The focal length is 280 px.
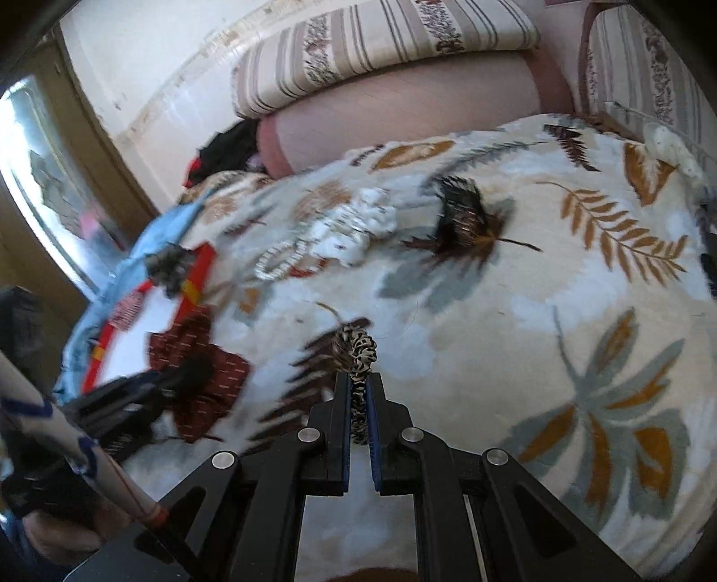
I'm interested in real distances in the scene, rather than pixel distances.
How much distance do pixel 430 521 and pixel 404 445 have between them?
27mm

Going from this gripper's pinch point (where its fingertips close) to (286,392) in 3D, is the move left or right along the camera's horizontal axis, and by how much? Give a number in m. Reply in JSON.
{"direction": "left", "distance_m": 0.049}

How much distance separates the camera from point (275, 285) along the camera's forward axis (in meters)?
0.29

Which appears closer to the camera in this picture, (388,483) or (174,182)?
(388,483)

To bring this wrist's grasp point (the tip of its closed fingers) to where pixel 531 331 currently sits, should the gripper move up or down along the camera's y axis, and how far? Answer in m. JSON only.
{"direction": "up", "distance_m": 0.022}

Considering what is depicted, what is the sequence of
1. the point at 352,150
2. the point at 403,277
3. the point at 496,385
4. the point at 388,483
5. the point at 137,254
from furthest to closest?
the point at 137,254 > the point at 352,150 > the point at 403,277 > the point at 496,385 > the point at 388,483

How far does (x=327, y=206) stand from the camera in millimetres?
370

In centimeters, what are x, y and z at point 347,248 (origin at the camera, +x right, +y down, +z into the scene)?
(-0.6, -5.5, 24.8)

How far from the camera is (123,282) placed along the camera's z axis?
0.52 metres

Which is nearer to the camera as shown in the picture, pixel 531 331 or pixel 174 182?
pixel 531 331

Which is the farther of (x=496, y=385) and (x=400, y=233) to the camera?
(x=400, y=233)

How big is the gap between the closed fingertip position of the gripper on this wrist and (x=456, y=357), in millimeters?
68

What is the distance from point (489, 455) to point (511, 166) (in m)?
0.35

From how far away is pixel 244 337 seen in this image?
0.25m

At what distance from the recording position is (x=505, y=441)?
0.368 feet

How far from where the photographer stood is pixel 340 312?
8.81 inches

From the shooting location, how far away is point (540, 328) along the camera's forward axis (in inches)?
5.64

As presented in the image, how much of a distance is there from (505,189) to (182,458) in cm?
41.0

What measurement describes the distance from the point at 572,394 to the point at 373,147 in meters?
0.59

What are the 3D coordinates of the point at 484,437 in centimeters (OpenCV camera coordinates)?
(6.7, 6.6, 11.9)

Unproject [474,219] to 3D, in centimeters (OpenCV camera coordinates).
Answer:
(10.4, -7.7, 21.3)

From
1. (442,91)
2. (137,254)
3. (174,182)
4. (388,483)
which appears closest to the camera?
(388,483)

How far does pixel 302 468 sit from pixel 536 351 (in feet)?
0.47

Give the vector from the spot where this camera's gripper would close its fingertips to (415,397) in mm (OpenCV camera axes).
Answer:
(34, 15, 21)

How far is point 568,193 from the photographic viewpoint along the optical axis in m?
0.20

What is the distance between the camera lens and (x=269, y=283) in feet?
0.97

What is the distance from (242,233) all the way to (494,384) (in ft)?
1.43
